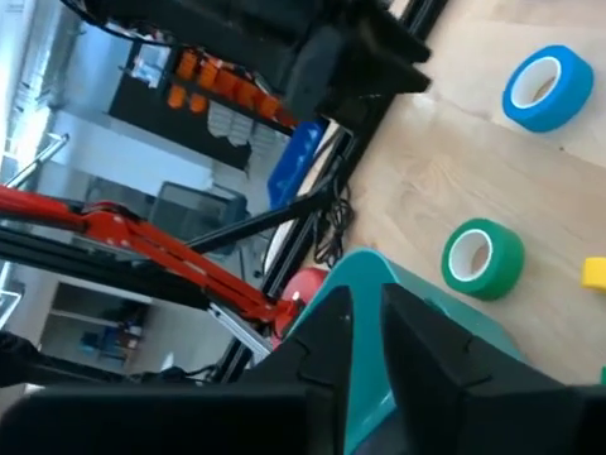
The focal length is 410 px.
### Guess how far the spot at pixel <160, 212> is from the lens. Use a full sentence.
The spot at pixel <160, 212> sits 3.47 m from the camera.

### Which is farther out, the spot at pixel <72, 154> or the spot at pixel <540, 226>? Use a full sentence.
In terms of distance to the camera, between the spot at pixel <72, 154> and the spot at pixel <540, 226> the larger belongs to the spot at pixel <72, 154>.

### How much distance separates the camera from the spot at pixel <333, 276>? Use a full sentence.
Judging by eye, the spot at pixel <333, 276> is 0.30 m from the camera.

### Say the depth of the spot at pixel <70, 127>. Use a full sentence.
The camera sees the spot at pixel <70, 127> at a depth of 4.57 m.

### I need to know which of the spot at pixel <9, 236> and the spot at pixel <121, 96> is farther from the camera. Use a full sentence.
Of the two, the spot at pixel <9, 236> and the spot at pixel <121, 96>, the farther is the spot at pixel <121, 96>.

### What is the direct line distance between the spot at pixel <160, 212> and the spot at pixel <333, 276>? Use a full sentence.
Between the spot at pixel <160, 212> and the spot at pixel <333, 276>, the distance is 3.40 m.

